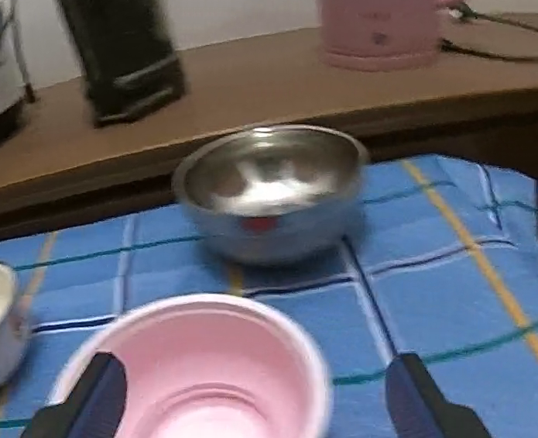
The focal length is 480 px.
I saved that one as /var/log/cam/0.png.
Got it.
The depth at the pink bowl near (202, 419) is nine inches.
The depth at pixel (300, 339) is eight inches.
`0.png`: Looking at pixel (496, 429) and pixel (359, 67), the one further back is pixel (359, 67).
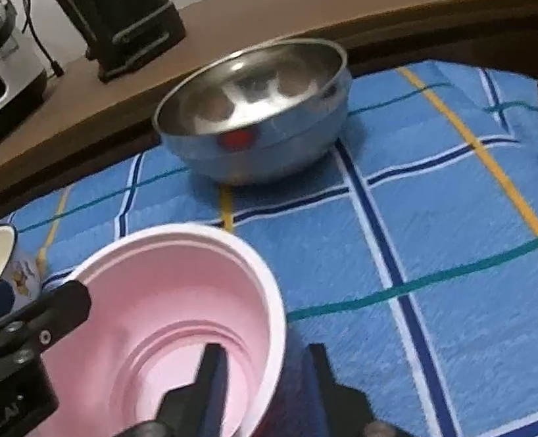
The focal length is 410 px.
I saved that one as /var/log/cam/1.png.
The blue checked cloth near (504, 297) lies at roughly six inches from the camera.
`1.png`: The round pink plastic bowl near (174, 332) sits seven inches from the camera.
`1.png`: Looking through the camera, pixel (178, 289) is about seven inches away.
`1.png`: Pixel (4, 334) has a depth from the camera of four inches.
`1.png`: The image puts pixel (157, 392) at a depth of seven inches.
